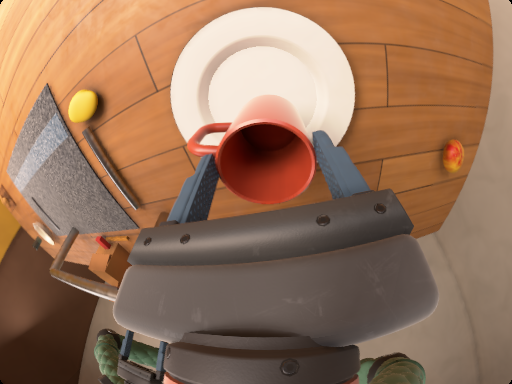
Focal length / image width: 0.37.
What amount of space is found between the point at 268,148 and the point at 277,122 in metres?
0.113

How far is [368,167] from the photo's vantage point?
338 millimetres

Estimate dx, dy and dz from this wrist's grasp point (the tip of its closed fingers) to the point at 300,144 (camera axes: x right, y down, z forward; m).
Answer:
(0.041, -0.018, 0.043)

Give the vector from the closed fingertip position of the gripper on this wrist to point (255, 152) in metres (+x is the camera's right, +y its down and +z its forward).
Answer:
(-0.007, -0.016, 0.078)

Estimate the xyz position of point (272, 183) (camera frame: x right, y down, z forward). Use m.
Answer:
(0.016, -0.008, 0.188)

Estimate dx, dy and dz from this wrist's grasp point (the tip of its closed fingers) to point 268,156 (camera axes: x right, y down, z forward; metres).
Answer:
(0.009, -0.011, 0.078)

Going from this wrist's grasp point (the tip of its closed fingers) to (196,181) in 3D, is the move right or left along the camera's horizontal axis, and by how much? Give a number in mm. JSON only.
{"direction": "left", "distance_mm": 46}

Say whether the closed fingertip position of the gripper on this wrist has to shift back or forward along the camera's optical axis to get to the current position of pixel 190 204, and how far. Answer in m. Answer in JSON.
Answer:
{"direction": "back", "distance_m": 0.043}

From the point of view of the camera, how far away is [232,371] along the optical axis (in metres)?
0.025

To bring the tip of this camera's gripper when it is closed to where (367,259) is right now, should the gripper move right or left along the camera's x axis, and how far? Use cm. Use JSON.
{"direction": "right", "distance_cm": 2.4}

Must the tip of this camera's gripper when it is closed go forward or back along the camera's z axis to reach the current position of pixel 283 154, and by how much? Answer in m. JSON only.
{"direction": "forward", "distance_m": 0.071}

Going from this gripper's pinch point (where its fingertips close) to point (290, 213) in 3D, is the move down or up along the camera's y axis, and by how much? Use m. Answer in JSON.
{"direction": "down", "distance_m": 0.039}

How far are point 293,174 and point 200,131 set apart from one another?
0.102 metres

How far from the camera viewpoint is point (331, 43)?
0.188 m

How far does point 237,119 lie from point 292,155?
0.271 ft

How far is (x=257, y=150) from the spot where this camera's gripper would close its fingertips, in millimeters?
86

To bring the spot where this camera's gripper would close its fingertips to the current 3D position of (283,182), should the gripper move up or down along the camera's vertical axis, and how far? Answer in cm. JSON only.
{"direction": "down", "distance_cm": 2.2}

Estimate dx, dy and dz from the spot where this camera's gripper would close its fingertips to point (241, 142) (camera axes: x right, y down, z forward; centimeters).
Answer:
(-2.3, -2.5, 6.5)

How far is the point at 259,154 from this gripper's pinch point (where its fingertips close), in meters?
0.080

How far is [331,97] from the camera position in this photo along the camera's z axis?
0.243m
